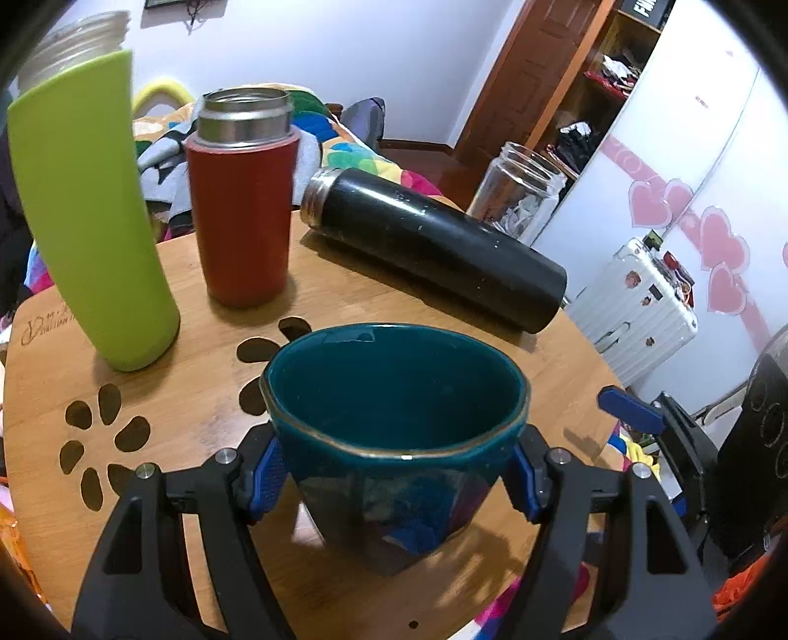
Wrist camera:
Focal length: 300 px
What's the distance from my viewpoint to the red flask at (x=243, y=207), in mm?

The red flask at (x=243, y=207) appears at a camera distance of 128 millimeters.

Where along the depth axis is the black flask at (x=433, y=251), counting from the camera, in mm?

The black flask at (x=433, y=251) is at a depth of 205 millimeters.

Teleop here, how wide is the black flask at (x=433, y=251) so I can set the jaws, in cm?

The physical width of the black flask at (x=433, y=251) comes out to 5.8 centimeters.

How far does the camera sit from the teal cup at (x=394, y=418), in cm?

Measured from the camera, the teal cup at (x=394, y=418) is 12.3 centimeters away.

